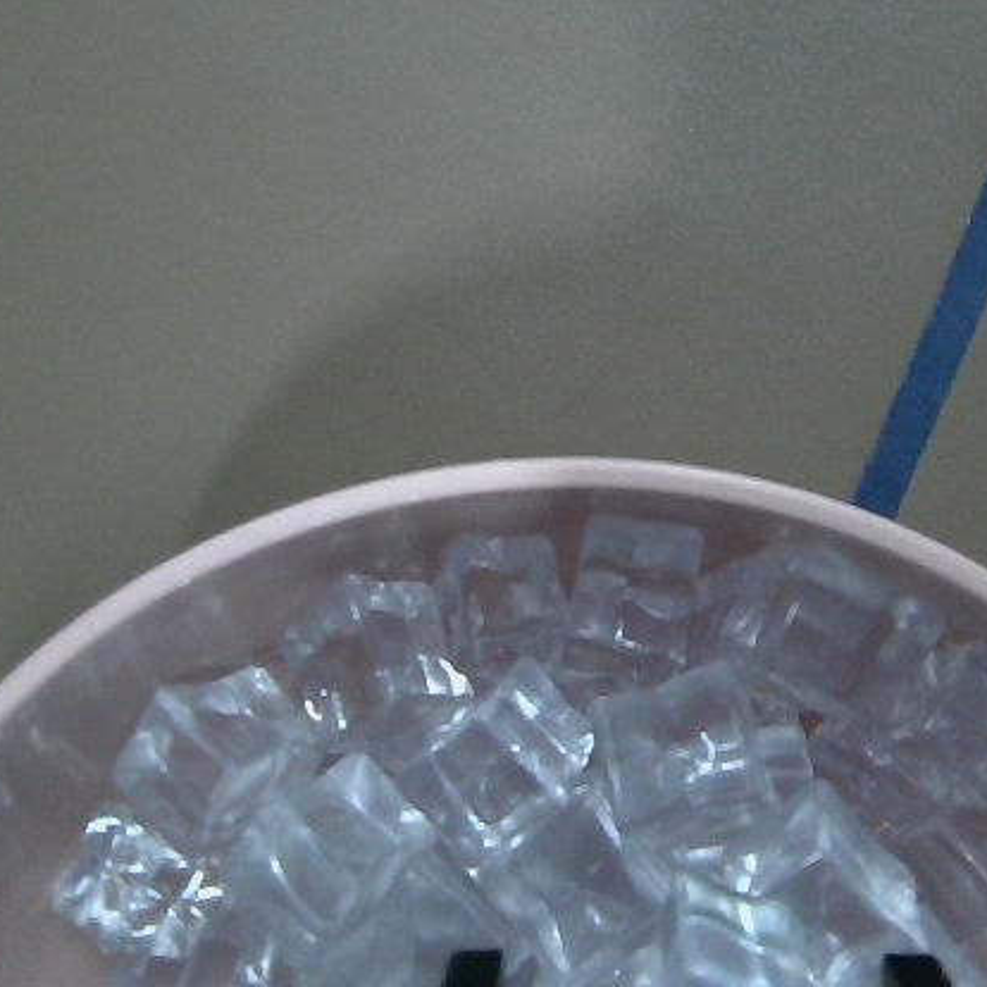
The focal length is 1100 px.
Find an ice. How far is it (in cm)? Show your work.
Location: (208, 749)
Edge pixels: (156, 692), (258, 805)
Span in the image = sqrt((258 - 156)^2 + (805 - 692)^2) = 152 px
True span ≈ 2.6 cm
Depth = focal length * true span / span in the image = 1100 * 2.6 / 152 = 18.8 cm
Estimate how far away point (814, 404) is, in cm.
23.0
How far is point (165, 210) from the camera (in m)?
0.229
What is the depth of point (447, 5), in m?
0.227
